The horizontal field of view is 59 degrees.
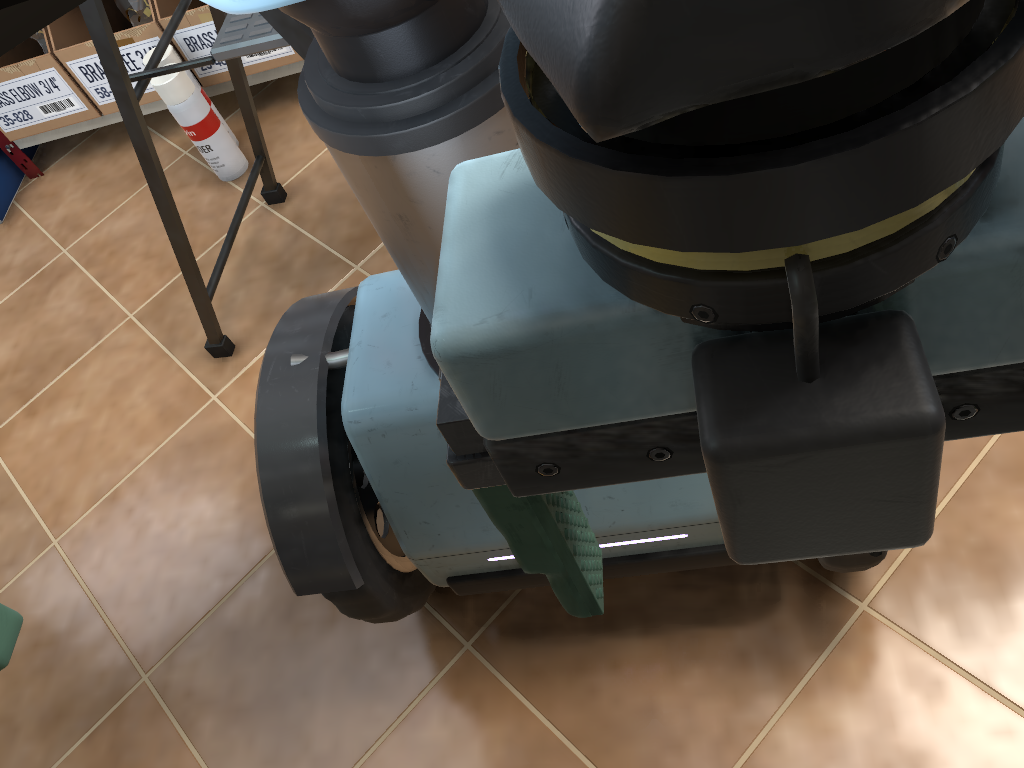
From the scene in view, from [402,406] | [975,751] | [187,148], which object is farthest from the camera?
[187,148]

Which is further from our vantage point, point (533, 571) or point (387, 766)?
point (387, 766)

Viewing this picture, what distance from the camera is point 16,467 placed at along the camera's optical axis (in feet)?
4.570

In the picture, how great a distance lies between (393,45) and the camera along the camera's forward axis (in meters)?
0.504

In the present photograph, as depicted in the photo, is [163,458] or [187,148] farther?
[187,148]

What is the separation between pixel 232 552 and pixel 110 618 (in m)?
0.180

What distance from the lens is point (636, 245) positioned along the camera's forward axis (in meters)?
0.121

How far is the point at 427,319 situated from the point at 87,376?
3.047 ft

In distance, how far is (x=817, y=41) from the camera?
0.089 m

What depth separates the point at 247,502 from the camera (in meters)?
1.216

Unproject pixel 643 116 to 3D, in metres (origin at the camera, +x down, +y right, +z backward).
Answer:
(-0.028, 0.014, -0.095)

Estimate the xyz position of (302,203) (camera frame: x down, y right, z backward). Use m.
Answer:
(-0.314, -0.365, -1.563)

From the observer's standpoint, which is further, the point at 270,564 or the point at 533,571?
the point at 270,564

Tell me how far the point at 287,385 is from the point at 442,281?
69.2cm

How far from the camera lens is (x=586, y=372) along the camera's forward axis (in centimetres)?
14.2

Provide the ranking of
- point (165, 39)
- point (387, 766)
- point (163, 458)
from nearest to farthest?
1. point (387, 766)
2. point (165, 39)
3. point (163, 458)

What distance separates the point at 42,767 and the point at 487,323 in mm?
1187

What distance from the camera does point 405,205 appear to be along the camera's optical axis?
1.867 ft

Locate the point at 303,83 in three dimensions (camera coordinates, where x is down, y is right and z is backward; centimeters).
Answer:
(-19.3, -13.4, -57.6)

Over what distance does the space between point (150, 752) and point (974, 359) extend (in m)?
1.119

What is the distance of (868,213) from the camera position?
102mm

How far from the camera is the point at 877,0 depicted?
8.7 centimetres

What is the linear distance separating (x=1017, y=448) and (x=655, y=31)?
1.009 m
